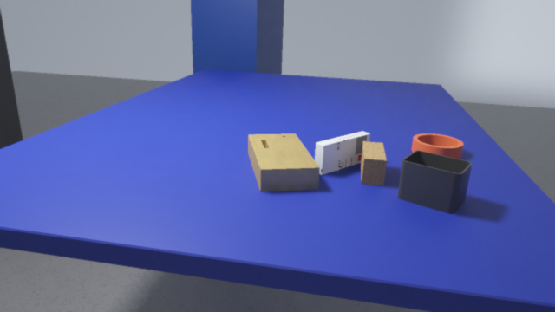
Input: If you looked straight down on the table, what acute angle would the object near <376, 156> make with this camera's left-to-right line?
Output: Around 80 degrees.
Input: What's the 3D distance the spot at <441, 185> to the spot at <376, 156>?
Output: Around 11.8cm.
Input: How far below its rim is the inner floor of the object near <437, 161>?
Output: Around 5.7cm.
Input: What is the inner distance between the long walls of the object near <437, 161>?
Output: Around 5.9cm.
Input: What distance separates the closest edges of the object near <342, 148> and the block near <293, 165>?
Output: Around 1.1cm.
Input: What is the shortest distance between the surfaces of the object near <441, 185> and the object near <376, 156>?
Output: Around 3.2cm.
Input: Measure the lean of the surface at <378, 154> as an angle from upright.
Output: Around 90 degrees.
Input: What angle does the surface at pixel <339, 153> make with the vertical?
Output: Around 0 degrees.
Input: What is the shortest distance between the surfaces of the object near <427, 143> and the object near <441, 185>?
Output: Around 15.1cm.
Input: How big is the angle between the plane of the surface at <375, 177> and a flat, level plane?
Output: Around 90 degrees.
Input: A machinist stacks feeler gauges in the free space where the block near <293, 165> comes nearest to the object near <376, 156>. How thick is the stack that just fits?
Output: Around 7.4cm.
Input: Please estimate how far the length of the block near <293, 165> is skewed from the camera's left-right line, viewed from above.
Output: Around 80 degrees.
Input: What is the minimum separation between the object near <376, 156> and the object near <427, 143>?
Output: Around 11.0cm.
